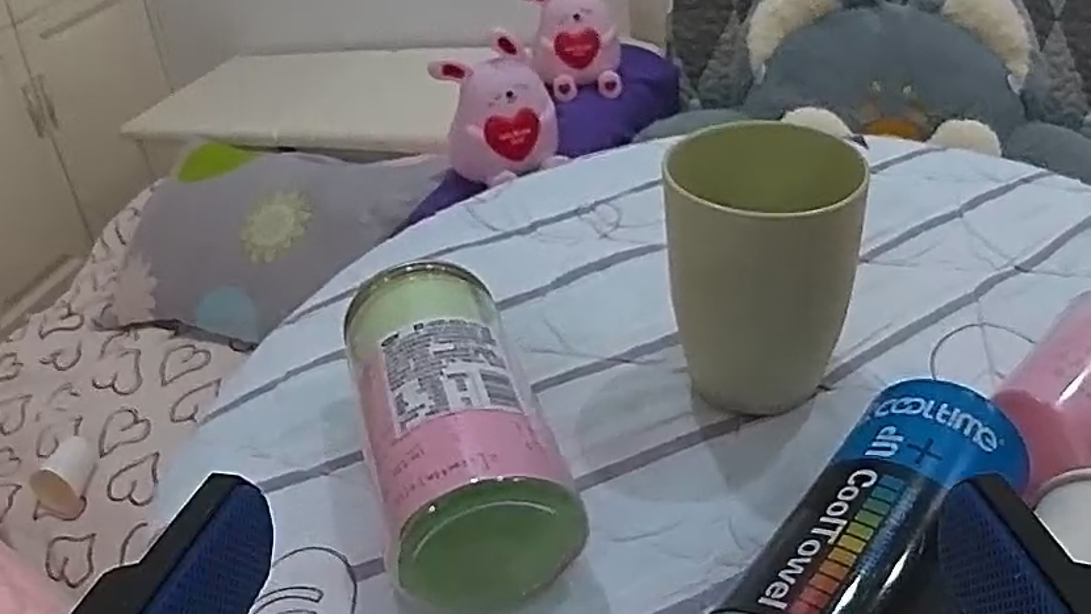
<question>Where would the pale green cup land, bottom or top, once the image is given a quarter-turn counterclockwise?</question>
<answer>Top</answer>
<question>If an object at the centre and the pale green cup were listed from right to left, would the pale green cup be listed before or after the centre object?</question>
<answer>Before</answer>
